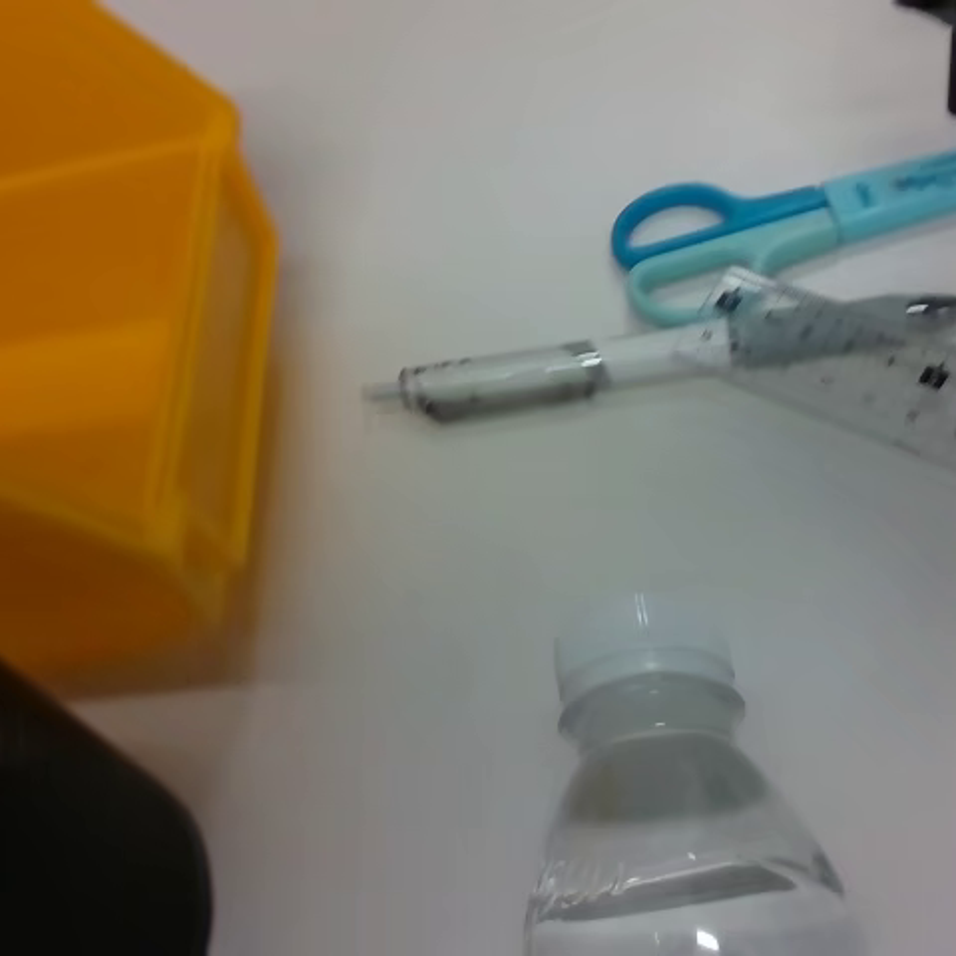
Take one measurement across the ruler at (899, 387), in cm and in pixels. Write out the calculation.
Real size ~ 2.6 cm
Edge pixels: (880, 440), (919, 337)
Size in pixels = sqrt((919 - 880)**2 + (440 - 337)**2) = 110 px
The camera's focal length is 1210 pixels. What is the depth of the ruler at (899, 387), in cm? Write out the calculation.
Distance = focal length * real size / size in pixels = 1210 * 2.6 / 110 = 28.6 cm
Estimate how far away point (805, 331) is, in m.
0.289
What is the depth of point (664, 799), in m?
0.219
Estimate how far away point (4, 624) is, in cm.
27.0
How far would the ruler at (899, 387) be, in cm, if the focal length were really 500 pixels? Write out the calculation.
Distance = focal length * real size / size in pixels = 500 * 2.6 / 110 = 11.8 cm
